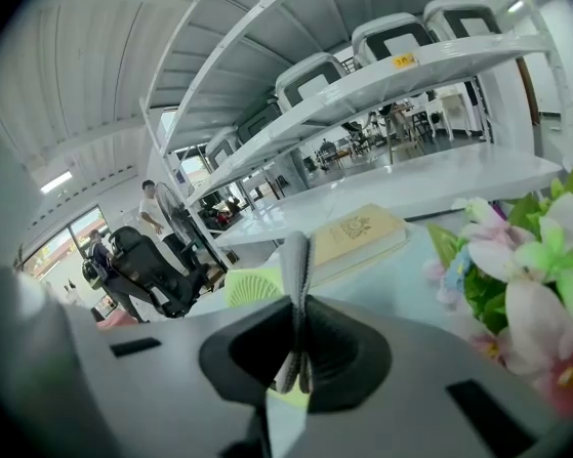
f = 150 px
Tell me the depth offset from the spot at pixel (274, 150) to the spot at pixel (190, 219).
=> 765 mm
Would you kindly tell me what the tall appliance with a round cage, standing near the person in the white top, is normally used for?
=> Blowing air to cool people
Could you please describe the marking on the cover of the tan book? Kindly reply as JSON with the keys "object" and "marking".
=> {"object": "tan book", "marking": "a darker emblem with lettering beneath it"}
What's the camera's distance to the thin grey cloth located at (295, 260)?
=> 106 mm
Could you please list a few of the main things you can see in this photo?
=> Flowers, book, shelves, bins, chair, fan, grey cloth
